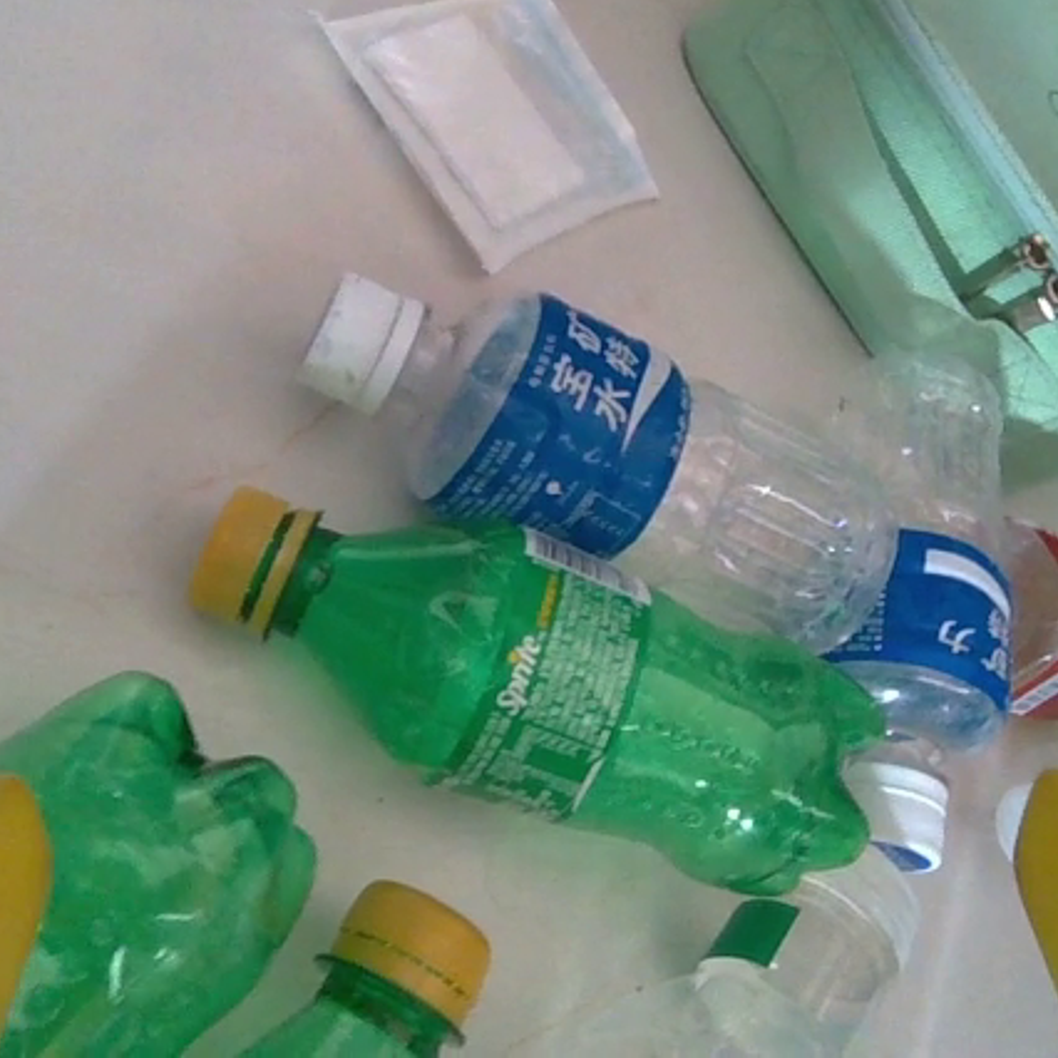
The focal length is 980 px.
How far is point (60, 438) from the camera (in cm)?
22.4
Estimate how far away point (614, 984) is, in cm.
24.5
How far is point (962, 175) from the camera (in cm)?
34.3
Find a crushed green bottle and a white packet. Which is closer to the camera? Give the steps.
Crushed green bottle: pixel (182, 853), depth ≈ 15.8 cm
White packet: pixel (480, 83), depth ≈ 33.5 cm
Comparison: 15.8 < 33.5
Answer: crushed green bottle
